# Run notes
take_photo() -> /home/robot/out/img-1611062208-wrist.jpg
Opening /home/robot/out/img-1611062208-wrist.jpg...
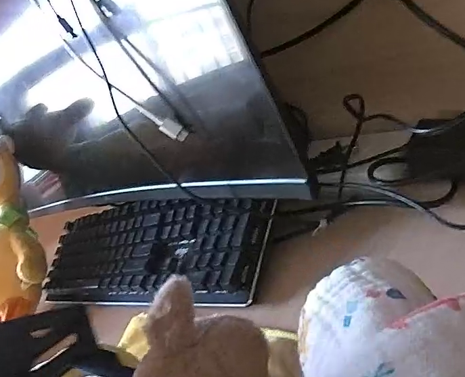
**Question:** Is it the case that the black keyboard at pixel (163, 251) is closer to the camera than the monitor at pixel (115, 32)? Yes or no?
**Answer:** No

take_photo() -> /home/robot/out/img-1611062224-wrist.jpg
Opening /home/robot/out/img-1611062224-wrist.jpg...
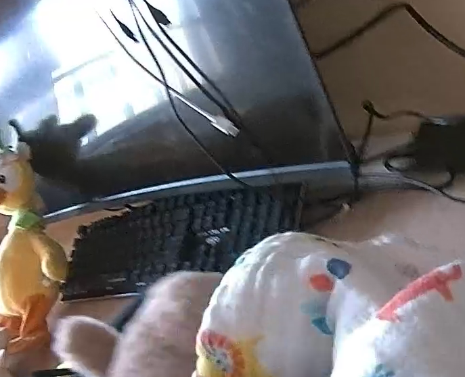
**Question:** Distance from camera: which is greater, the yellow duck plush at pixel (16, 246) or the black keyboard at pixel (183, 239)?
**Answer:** yellow duck plush

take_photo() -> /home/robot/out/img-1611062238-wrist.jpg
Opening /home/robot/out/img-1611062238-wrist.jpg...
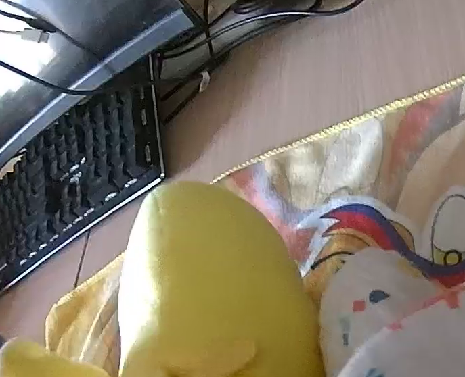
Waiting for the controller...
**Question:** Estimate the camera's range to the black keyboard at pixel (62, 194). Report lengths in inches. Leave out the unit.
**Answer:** 18.7

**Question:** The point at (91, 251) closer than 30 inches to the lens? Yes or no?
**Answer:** Yes

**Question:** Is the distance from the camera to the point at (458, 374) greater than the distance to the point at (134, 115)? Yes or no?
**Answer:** No

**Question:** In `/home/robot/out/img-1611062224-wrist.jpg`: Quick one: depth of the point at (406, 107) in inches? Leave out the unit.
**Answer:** 21.1

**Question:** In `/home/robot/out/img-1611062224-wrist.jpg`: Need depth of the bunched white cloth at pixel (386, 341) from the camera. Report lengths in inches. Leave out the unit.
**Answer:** 3.6

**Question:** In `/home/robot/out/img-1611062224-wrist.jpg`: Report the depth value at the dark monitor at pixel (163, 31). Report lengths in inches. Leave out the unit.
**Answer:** 18.6

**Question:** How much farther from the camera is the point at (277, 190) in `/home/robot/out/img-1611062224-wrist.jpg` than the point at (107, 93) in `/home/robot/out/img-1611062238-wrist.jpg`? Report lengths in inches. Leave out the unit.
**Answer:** 3.4

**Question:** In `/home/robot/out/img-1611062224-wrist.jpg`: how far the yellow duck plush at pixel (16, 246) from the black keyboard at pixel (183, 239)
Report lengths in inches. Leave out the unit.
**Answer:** 11.1

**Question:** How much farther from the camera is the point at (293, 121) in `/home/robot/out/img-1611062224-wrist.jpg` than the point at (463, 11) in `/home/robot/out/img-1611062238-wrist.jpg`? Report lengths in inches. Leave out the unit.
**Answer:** 5.4

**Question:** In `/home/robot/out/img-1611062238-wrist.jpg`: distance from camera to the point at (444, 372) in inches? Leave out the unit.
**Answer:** 3.3

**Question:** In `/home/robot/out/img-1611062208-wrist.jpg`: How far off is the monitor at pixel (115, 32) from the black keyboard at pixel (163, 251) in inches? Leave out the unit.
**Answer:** 9.3

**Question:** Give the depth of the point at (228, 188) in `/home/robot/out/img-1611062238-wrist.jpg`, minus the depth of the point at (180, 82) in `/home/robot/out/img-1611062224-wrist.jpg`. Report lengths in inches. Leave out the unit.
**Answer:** -5.7

